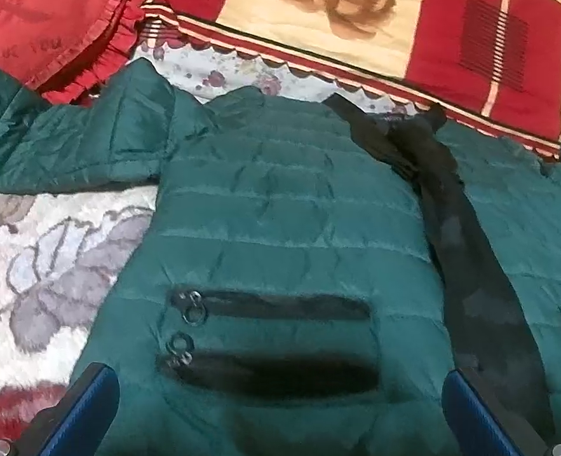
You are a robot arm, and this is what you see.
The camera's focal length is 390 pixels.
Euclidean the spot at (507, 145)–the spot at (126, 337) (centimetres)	50.5
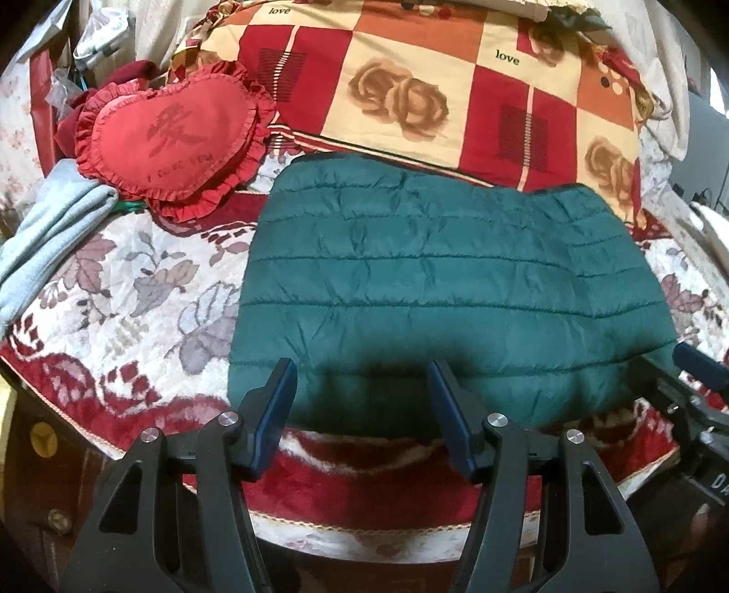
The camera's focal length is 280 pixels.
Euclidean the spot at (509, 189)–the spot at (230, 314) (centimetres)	34.0
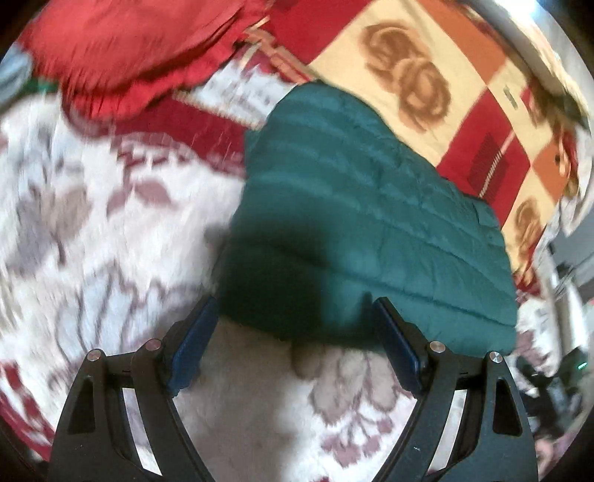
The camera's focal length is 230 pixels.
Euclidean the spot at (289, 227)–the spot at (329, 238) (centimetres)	2.4
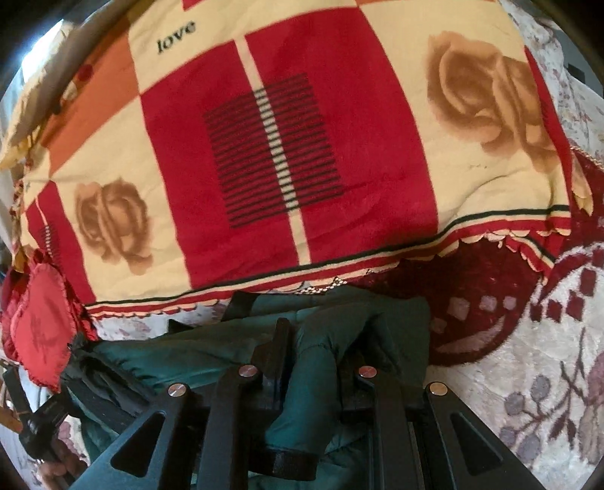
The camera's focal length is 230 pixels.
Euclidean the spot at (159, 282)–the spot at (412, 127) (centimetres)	34.9
